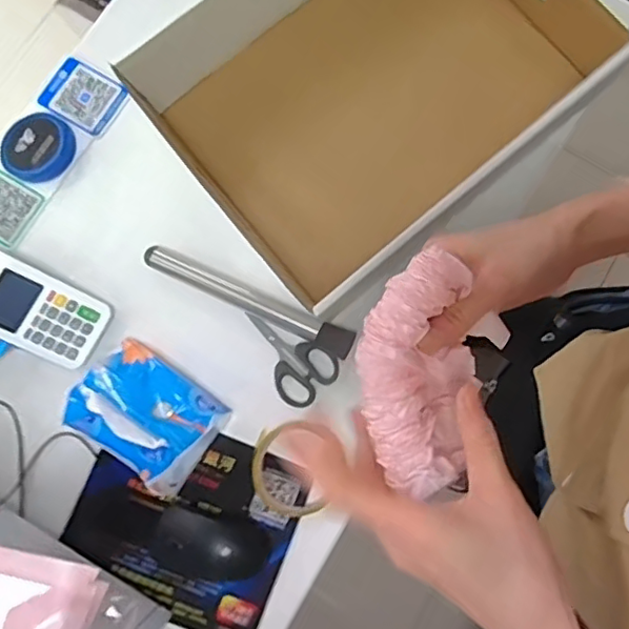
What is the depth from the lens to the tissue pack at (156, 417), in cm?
56.9
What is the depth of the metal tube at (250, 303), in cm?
63.1
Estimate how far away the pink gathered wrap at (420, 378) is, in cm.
34.1
